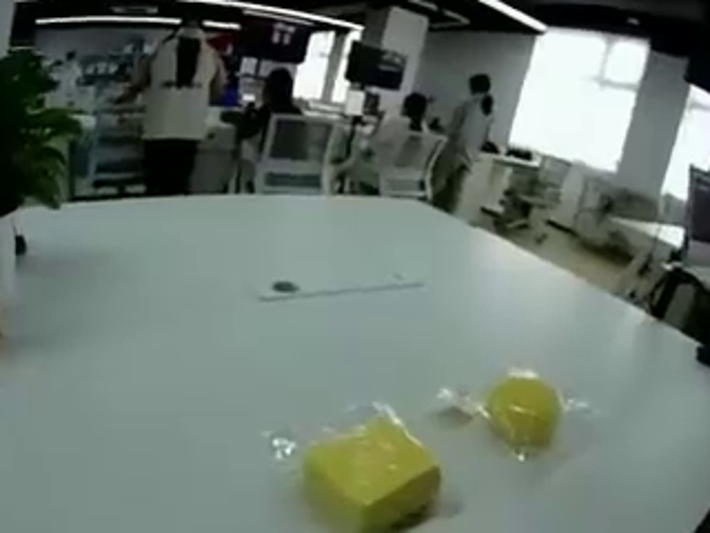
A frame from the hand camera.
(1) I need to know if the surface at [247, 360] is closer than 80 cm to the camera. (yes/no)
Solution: yes
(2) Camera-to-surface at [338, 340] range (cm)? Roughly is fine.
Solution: Its depth is about 57 cm.
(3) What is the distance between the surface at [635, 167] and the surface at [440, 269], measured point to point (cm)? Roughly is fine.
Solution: About 464 cm apart.
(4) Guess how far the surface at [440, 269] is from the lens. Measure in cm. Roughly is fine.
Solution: Depth: 88 cm.
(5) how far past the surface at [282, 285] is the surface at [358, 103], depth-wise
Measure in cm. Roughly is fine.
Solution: by 317 cm
